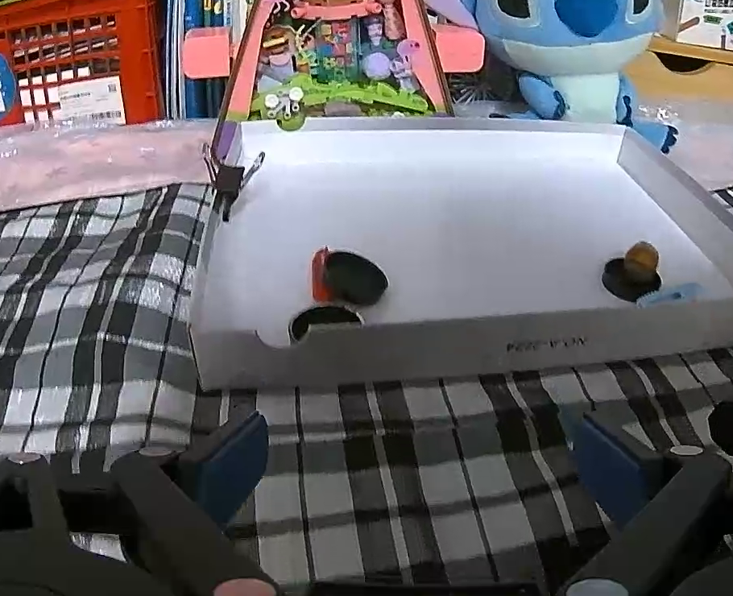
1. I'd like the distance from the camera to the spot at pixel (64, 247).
Approximately 33.7 centimetres.
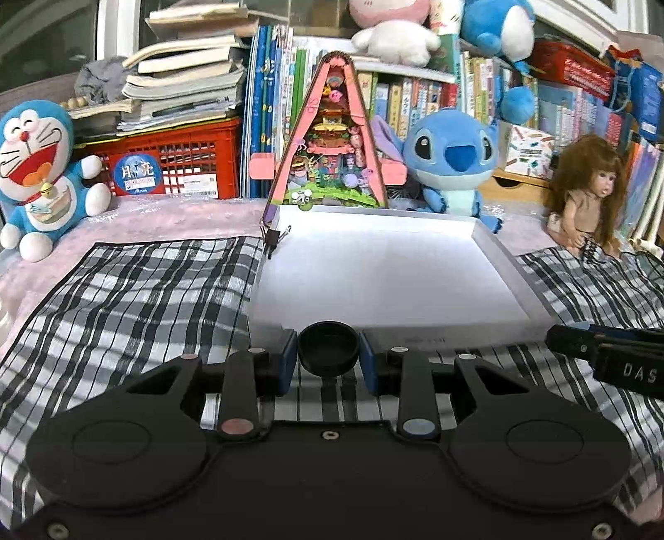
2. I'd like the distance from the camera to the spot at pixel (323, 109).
Approximately 37.8 centimetres.
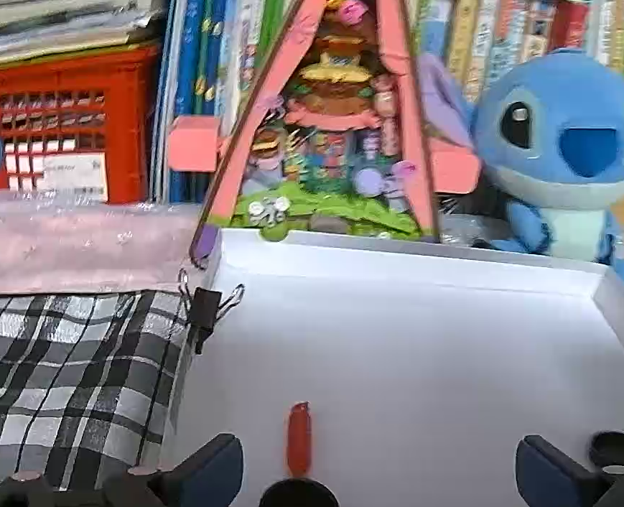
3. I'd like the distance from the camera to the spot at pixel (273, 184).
Approximately 37.7 centimetres.
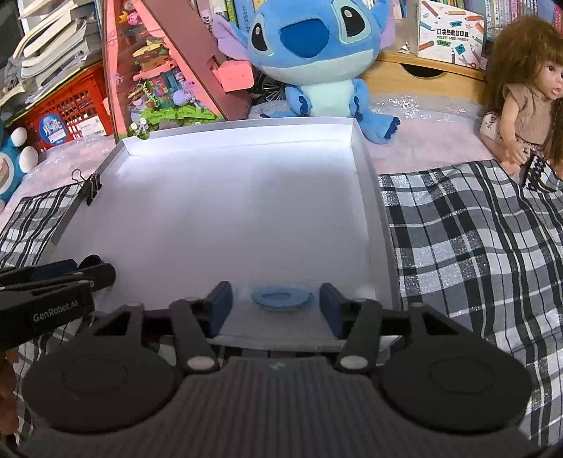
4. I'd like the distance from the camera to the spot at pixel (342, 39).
Approximately 20.1 centimetres.
